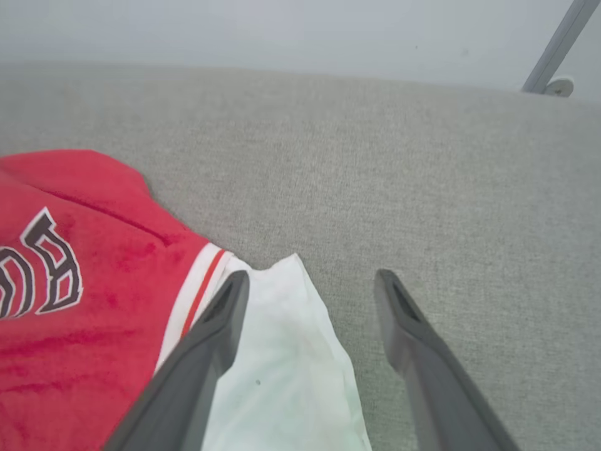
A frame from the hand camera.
Find the real distance, not the image one, between point <100, 408> and point <138, 192>. (Unit: centimetres) Round it. Use a full sentence.
The direct distance between point <100, 408> and point <138, 192> works out to 13 cm.
Find the real distance, not the image one, between point <528, 93> and point <15, 323>. (Unit: centimetres) Round it. Use a full sentence.
The direct distance between point <528, 93> and point <15, 323> works out to 46 cm.
Find the real distance, not the image one, between point <575, 213> and point <329, 283>. (Unit: centimetres) Round it. Use a full sentence.
The direct distance between point <575, 213> and point <329, 283> works out to 20 cm.
If you measured from the camera, would point <138, 192> or point <528, 93> be closer? Use a full sentence.
Between point <138, 192> and point <528, 93>, the one closer to the camera is point <138, 192>.
Which of the two, point <100, 408> or point <581, 212>, is further from the camera? Use a full sentence.
In terms of distance to the camera, between point <100, 408> and point <581, 212> the larger belongs to point <581, 212>.
